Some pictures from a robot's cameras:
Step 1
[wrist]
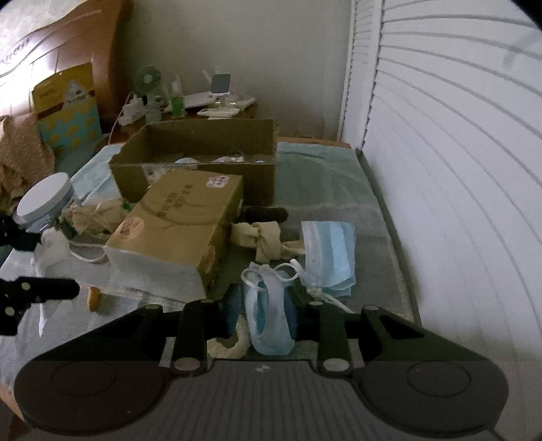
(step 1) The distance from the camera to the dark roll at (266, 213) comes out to 27.4 cm.
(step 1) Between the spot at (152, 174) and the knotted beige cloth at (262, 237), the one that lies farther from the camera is the spot at (152, 174).
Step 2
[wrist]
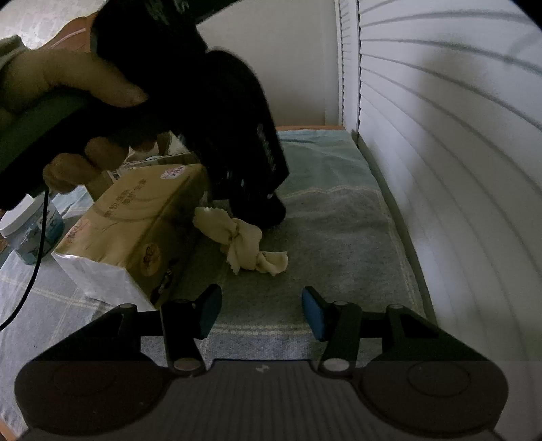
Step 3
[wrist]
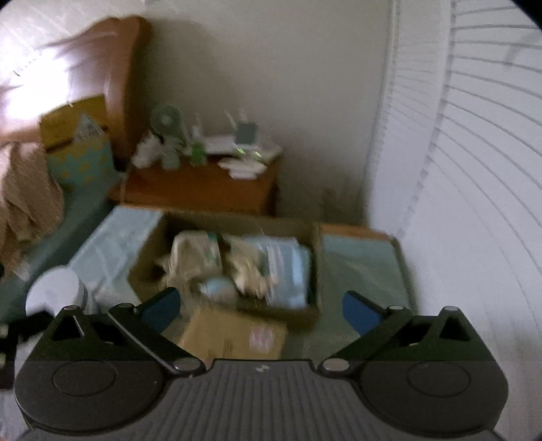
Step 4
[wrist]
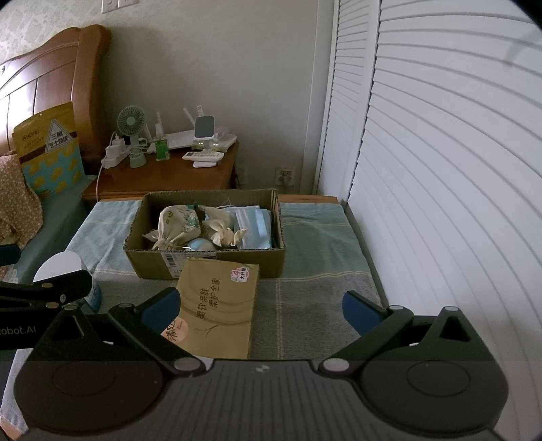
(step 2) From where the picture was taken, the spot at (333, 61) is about 71.4 cm away.
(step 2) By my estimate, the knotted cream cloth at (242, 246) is 19.2 cm from the camera.
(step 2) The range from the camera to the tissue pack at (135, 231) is 15.8 cm.
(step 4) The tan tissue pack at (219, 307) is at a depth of 25.7 cm.
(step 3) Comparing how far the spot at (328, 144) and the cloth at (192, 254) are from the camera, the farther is the spot at (328, 144).
